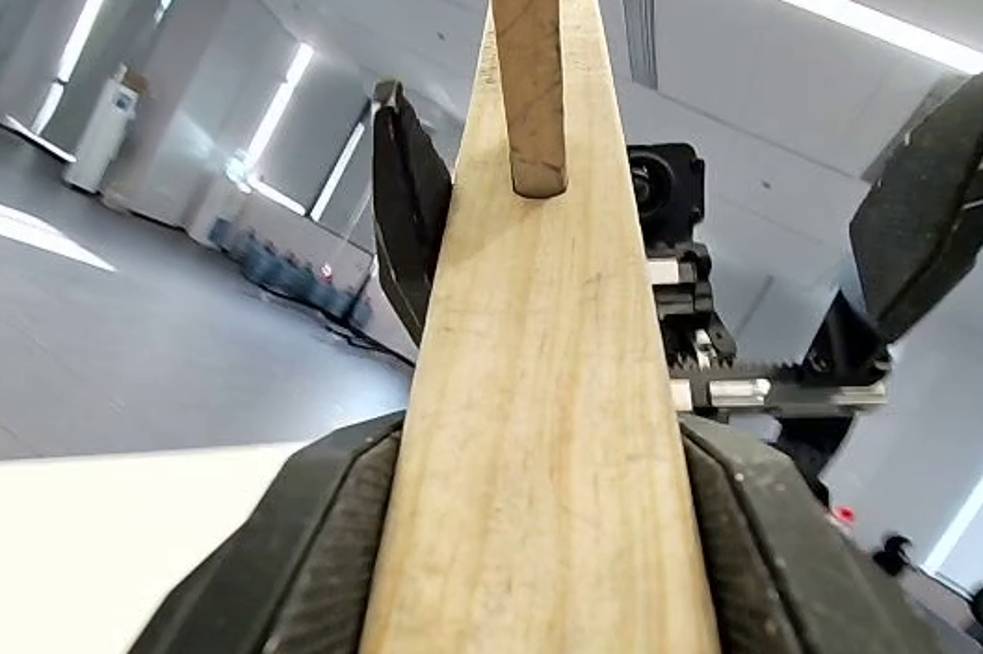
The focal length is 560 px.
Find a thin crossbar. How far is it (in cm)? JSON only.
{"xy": [524, 54], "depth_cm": 10.0}
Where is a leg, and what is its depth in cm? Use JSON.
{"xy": [547, 446], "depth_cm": 7.9}
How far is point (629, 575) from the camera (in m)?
0.068
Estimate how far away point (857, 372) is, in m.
0.166
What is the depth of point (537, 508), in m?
0.073
